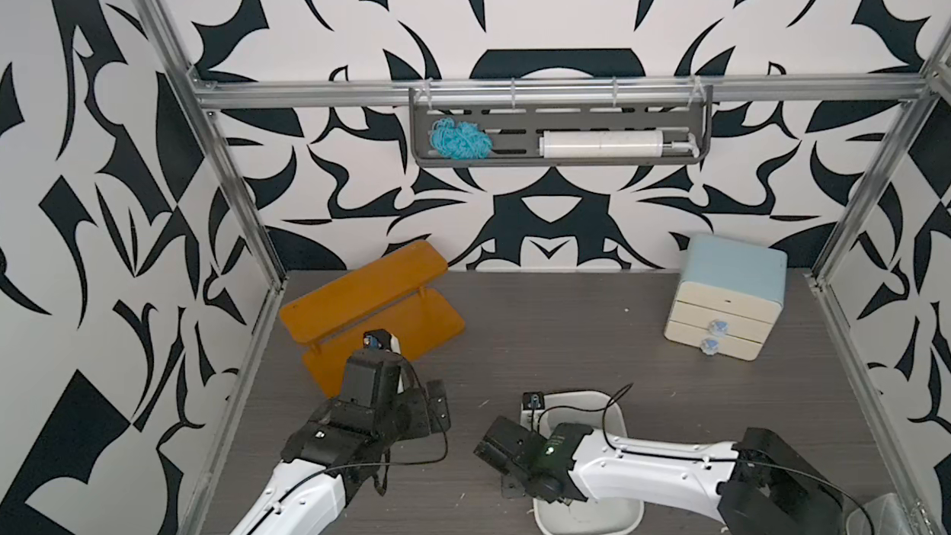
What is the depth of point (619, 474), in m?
0.587
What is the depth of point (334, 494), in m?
0.540
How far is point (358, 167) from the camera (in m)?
1.067
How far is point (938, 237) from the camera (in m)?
0.933
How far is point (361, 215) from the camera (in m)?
1.157
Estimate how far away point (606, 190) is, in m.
1.111
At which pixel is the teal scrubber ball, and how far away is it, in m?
(450, 136), 0.921 m
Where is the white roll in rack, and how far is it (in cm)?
(552, 144), 91.7 cm
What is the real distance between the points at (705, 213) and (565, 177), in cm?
30.0
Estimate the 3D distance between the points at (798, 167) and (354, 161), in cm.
81.7
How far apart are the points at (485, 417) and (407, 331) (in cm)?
24.5
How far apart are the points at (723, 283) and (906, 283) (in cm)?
32.4
